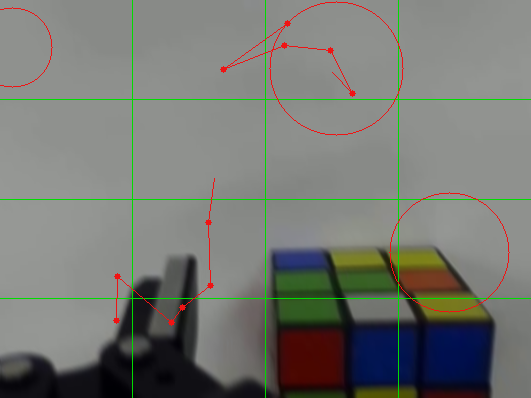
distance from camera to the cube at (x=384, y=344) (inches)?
6.4 inches

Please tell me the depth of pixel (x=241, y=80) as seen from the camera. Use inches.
7.7 inches

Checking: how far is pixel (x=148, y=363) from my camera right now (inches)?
4.4 inches

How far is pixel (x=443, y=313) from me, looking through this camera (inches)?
6.5 inches

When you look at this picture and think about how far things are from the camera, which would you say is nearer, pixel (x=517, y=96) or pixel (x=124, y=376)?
pixel (x=124, y=376)

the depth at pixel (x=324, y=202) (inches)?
8.1 inches

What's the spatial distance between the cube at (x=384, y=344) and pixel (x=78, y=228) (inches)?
4.0 inches

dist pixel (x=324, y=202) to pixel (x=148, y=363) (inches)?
4.2 inches

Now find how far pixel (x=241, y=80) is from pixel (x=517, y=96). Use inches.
3.2 inches

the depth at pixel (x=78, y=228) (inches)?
8.1 inches

